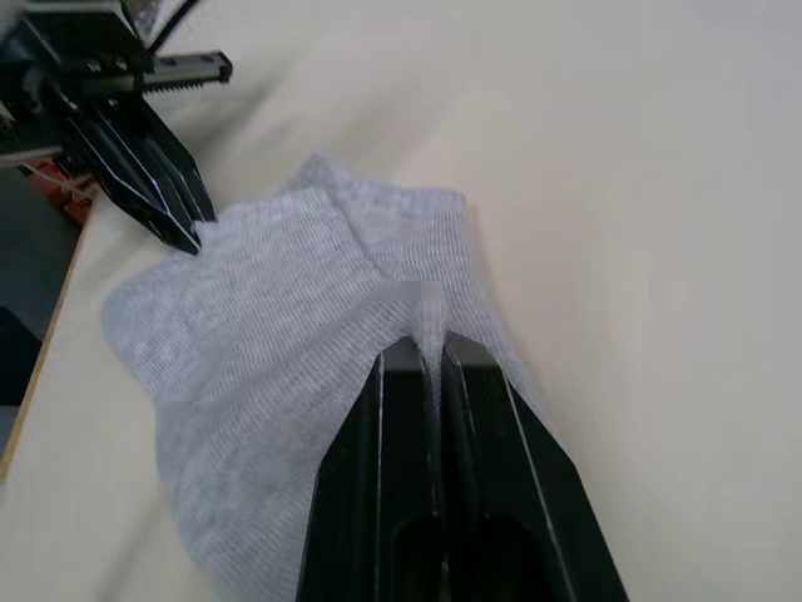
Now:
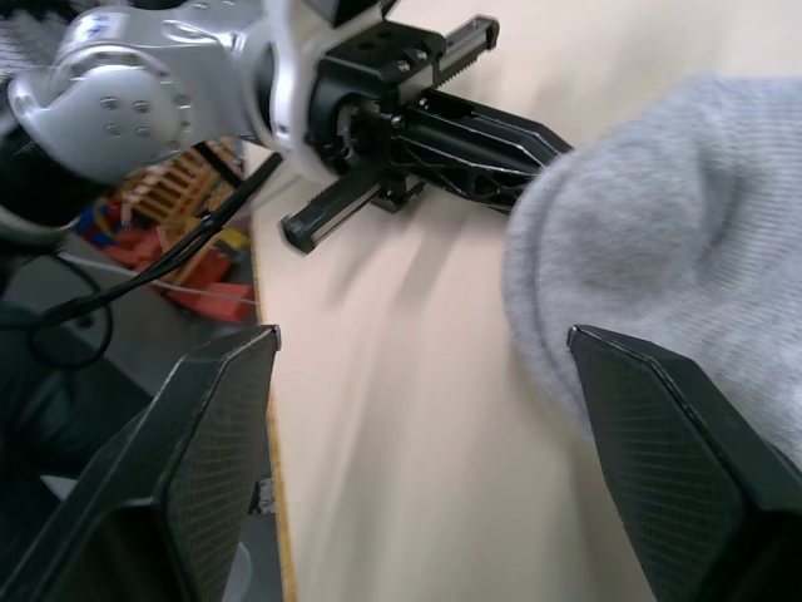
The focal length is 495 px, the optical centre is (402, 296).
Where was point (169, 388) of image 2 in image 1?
on the gripper
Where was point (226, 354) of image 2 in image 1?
on the gripper
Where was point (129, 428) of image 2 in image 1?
on the gripper
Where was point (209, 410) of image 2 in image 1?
on the gripper
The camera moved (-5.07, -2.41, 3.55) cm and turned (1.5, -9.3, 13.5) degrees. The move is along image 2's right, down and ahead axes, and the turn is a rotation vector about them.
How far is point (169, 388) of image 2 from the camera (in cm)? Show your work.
Match in image 1: it moves with the camera, so can't triangulate
Estimated depth ≈ 7.0 cm
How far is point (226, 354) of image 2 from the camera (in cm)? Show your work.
Match in image 1: it moves with the camera, so can't triangulate
Estimated depth ≈ 7.8 cm
